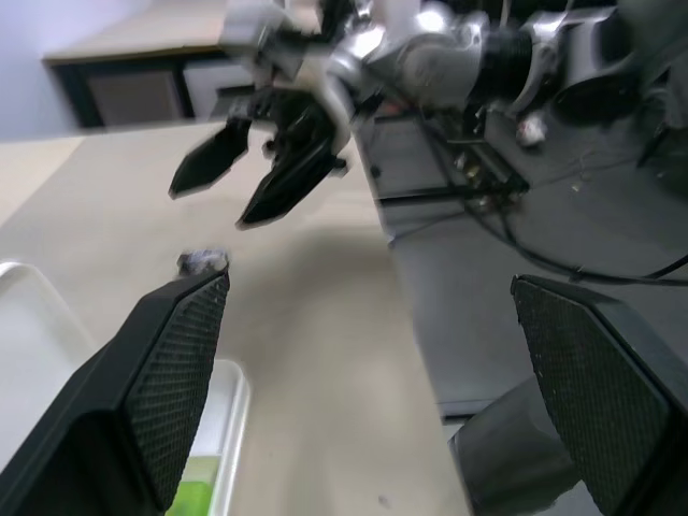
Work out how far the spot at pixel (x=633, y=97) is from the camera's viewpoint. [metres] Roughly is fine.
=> 0.29 metres
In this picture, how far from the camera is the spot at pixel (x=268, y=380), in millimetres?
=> 244 millimetres
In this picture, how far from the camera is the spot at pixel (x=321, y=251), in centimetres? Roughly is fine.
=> 35 centimetres
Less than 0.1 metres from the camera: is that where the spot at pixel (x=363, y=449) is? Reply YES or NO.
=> NO
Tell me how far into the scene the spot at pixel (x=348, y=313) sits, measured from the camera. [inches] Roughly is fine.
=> 11 inches
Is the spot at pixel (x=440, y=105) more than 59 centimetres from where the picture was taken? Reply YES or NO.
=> NO
